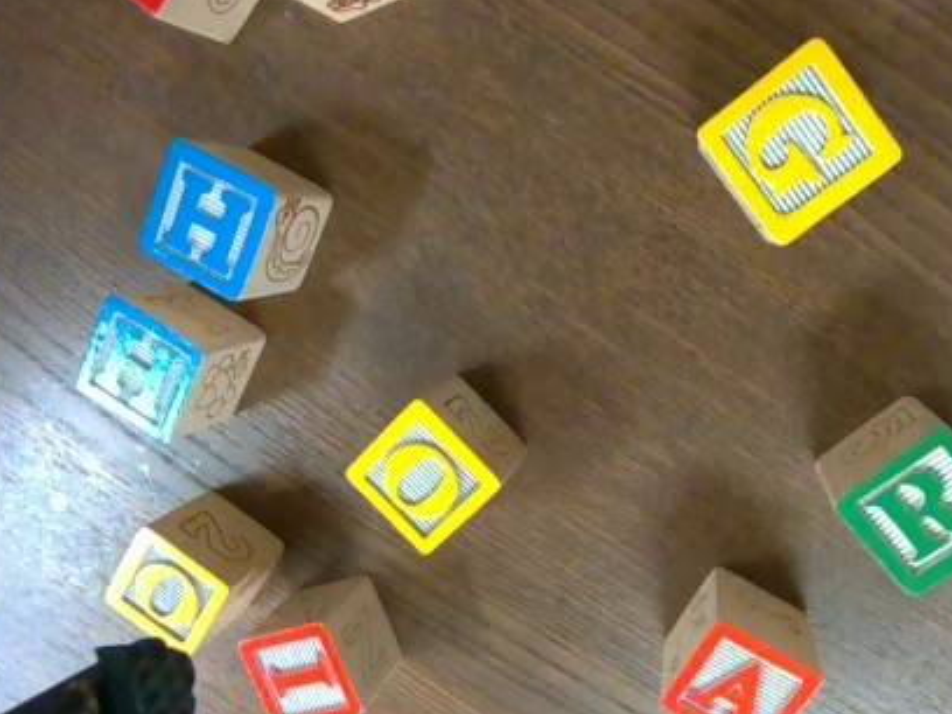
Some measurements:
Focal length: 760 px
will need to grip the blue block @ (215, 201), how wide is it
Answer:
around 2.9 cm
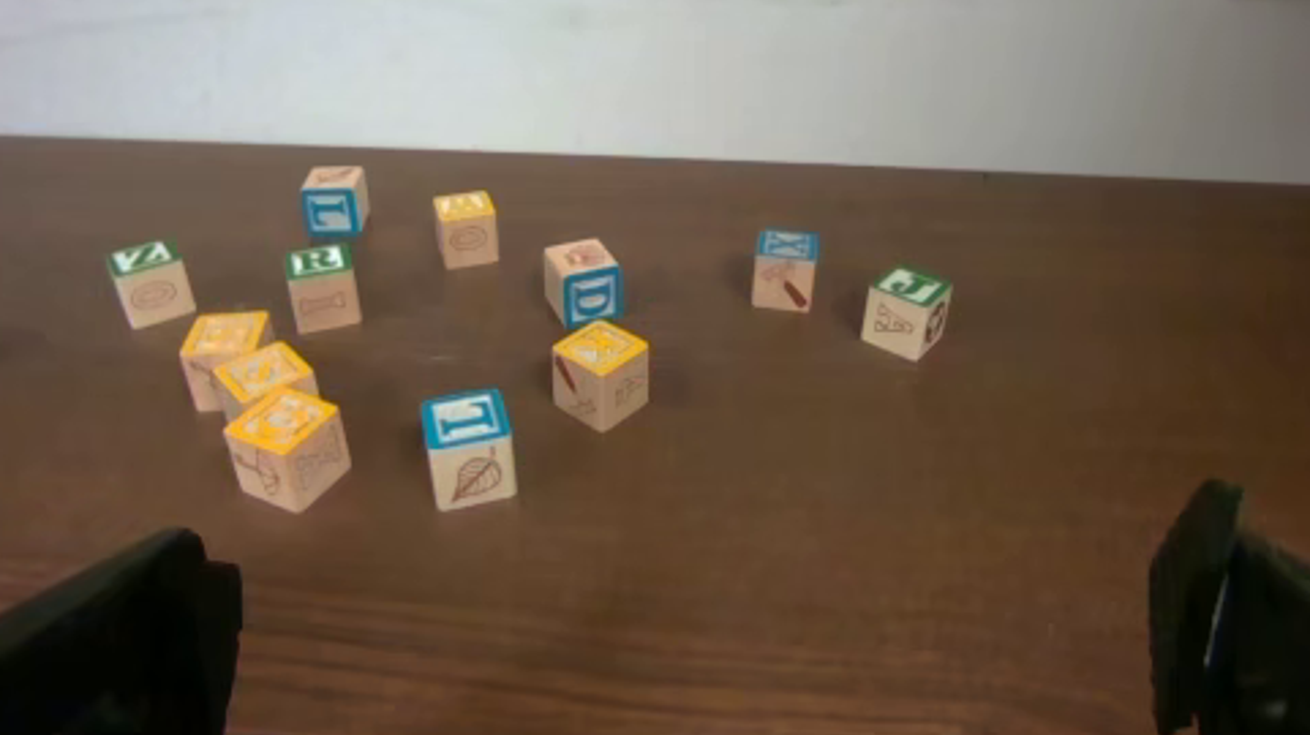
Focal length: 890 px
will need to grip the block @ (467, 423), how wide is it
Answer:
around 3.0 cm
